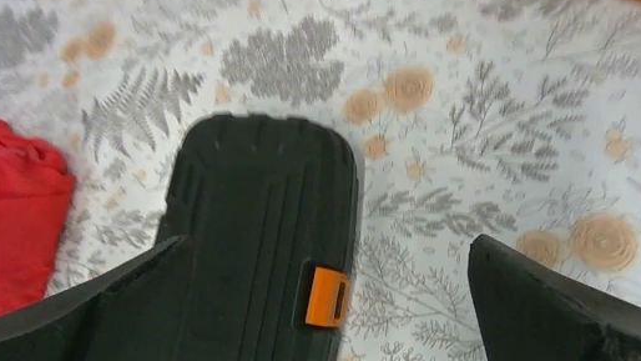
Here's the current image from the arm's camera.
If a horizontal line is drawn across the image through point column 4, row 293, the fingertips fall above it.
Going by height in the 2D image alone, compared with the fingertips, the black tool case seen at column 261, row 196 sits higher.
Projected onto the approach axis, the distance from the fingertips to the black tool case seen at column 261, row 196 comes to 13.0 cm.
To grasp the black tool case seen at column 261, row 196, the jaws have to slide left.
